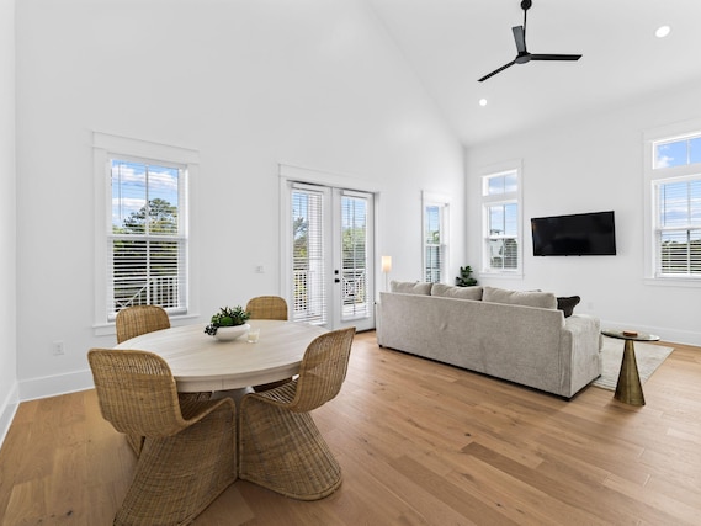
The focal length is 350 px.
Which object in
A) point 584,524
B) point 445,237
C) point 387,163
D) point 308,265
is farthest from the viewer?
point 445,237

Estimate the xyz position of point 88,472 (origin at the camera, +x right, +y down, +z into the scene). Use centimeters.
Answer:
(-152, 121, 203)

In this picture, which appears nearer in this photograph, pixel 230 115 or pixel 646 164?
pixel 230 115

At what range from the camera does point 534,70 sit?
17.7ft

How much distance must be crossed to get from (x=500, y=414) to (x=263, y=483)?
1824mm

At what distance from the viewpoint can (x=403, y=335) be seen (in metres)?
4.37

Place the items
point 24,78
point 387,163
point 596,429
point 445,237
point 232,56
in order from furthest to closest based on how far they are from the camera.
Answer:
point 445,237 > point 387,163 > point 232,56 > point 24,78 > point 596,429

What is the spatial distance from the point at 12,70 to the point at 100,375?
3.05 meters

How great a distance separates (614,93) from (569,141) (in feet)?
2.87

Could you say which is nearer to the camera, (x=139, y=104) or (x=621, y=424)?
(x=621, y=424)

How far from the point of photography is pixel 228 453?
1.90 metres

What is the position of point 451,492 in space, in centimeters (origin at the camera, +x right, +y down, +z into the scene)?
(52, 118, 183)

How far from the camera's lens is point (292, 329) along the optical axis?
2492mm

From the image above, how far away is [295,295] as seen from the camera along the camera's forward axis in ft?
16.0

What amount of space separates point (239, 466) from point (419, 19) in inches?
240

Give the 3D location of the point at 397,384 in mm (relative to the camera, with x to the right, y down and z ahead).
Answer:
(441, 1152, 3341)

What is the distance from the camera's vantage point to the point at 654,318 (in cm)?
516

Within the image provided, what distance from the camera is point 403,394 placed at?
310 cm

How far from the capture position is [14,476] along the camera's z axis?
198cm

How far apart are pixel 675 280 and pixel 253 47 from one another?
21.3 ft

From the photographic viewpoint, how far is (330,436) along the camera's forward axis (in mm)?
2404

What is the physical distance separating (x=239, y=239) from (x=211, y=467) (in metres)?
2.88

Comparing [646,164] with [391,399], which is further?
[646,164]
